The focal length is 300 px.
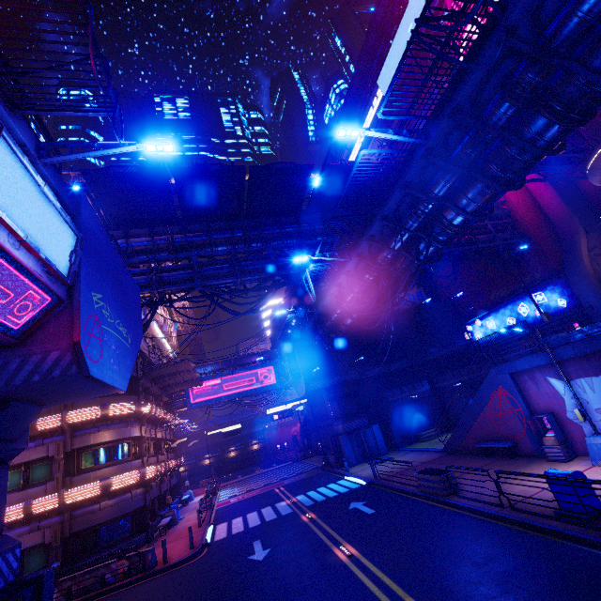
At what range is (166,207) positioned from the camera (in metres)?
18.9

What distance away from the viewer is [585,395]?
13.2 metres

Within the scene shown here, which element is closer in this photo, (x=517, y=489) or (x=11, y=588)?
(x=11, y=588)

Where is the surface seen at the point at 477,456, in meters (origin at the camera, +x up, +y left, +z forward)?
(-9.59, -10.85, 18.42)

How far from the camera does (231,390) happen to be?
46.3m

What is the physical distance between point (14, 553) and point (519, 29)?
19777 mm

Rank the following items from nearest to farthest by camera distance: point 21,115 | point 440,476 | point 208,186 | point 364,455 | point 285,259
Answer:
point 21,115, point 440,476, point 208,186, point 285,259, point 364,455

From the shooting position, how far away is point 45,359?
7926 millimetres

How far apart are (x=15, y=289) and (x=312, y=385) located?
25.1 meters

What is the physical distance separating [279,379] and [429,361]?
2504cm

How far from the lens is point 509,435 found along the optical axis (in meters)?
16.8

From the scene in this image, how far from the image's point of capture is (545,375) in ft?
48.1

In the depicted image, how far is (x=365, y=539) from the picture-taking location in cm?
1206

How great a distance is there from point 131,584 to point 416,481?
14.9 meters

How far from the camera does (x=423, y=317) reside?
3481 cm

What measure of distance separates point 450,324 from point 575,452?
73.6 feet

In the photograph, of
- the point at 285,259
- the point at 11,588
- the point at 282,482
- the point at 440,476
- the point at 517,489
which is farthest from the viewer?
the point at 282,482

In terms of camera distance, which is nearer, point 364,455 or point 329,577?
point 329,577

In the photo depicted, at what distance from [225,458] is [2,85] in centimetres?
6854

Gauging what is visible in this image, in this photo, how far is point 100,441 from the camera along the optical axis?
808 inches

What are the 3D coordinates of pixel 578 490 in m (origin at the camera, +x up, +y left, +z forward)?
(-5.64, -8.26, 8.91)

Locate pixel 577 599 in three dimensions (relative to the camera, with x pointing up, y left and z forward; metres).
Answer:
(-6.31, -5.83, 6.34)

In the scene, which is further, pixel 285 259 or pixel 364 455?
pixel 364 455
